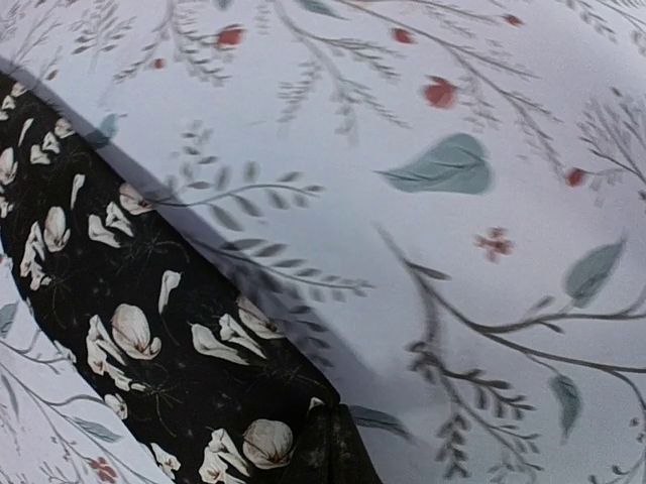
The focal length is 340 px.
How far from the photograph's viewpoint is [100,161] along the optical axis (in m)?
0.109

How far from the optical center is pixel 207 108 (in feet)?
0.352

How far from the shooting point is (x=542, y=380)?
0.087 metres

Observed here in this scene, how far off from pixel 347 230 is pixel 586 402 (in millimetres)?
102

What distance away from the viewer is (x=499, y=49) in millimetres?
95

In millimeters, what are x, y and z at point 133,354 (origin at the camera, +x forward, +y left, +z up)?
(100, 65, -39)

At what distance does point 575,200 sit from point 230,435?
13.3cm

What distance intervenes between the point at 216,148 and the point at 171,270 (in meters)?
0.042

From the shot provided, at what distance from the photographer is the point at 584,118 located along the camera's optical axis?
90 mm

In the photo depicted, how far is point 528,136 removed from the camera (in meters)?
0.093

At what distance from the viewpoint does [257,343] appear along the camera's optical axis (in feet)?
0.317

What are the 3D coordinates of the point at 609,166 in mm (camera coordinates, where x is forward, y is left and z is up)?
(88, -97, 25)

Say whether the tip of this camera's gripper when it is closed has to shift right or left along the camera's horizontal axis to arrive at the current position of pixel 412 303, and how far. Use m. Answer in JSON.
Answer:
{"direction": "right", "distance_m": 0.024}

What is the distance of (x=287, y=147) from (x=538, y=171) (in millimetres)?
79

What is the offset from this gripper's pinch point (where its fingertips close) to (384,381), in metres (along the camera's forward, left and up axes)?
(0.001, -0.016, 0.011)

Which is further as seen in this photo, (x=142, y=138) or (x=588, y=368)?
(x=142, y=138)

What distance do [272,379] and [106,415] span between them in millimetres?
78

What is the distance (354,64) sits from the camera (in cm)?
10.1

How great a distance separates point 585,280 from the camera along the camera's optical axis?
0.088 m

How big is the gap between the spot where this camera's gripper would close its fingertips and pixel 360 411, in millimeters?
10

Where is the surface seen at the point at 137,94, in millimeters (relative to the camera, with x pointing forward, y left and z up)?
(112, 72, 57)

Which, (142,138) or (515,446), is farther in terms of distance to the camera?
(142,138)

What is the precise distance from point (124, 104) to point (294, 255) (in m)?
0.092

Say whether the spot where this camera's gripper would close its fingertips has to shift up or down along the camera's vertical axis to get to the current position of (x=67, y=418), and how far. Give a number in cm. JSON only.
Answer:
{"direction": "down", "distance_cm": 2.8}
